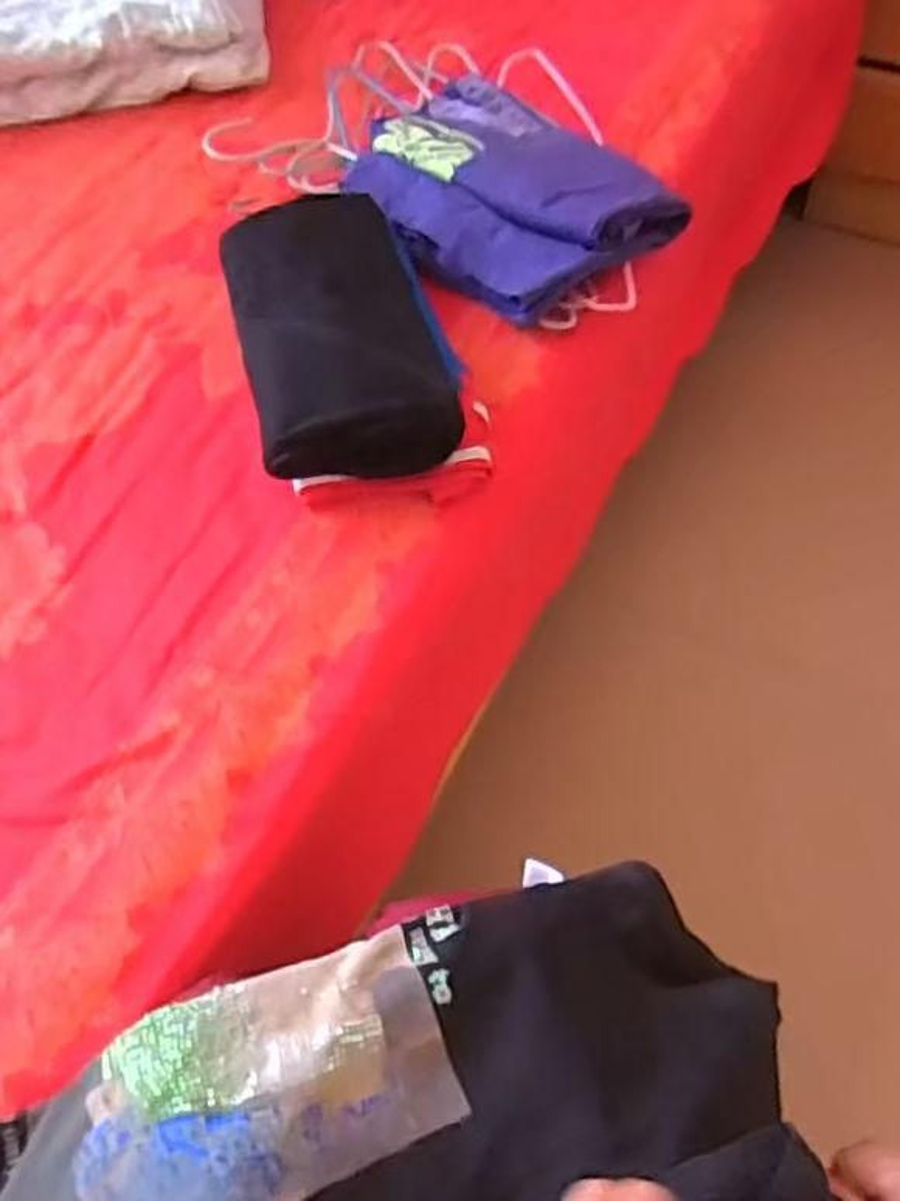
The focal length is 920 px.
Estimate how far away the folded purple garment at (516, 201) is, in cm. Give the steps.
Opposite edges: (376, 121), (631, 261)
Actual span ≈ 24.5 cm
Span in the image = √((631 − 376)² + (261 − 121)²) = 291 px
Depth = focal length × actual span / span in the image = 920 × 24.5 / 291 = 77.5 cm
